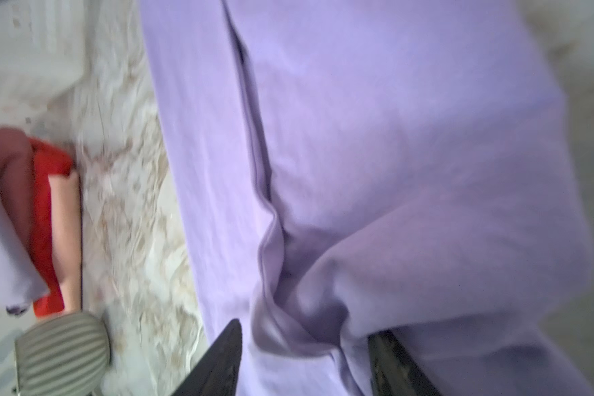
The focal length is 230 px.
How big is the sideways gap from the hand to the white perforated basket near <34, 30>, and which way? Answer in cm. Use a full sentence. The lateral move that lines the hand up with the white perforated basket near <34, 30> is 28.9 centimeters to the left.
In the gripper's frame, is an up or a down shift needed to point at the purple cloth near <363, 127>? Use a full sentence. For pointing at the purple cloth near <363, 127>, the required vertical shift in the tool frame is up.
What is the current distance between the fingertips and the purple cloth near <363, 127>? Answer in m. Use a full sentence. From the fingertips, the distance to the purple cloth near <363, 127> comes to 0.081 meters.
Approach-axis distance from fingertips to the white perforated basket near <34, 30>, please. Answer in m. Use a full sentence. Along the tool axis, the white perforated basket near <34, 30> sits beyond the tool tip by 0.239 meters.
